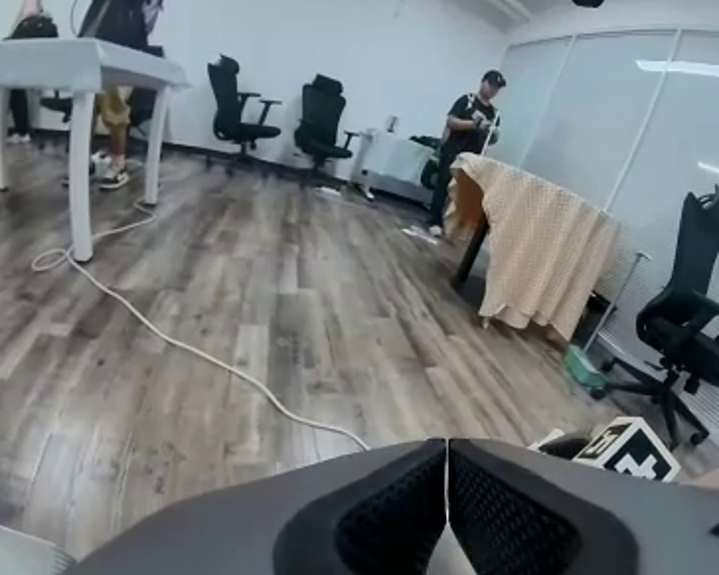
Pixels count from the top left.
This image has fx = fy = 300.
> Find the distance between the spot at (475,103) and the camera. Tell me briefly.
Roughly 2.34 meters.
> From the camera, how far is the spot at (417,74)? Answer in a sentence.
I'd say 3.23 meters.
> Is it the spot at (534,388) or the spot at (403,226) that's closer to the camera? Tell me briefly.
Going with the spot at (534,388).
> I want to know how far the spot at (307,297) is from the camera. Answer in a sentence.
The camera is 1.24 meters from the spot at (307,297).
> What distance separates the spot at (510,224) from the camera? Tell me briefly.
Roughly 1.18 meters from the viewpoint.
> Tell me the distance between the spot at (475,103) and the spot at (417,74). Tell me briefly.
Around 1.36 meters, point to point.
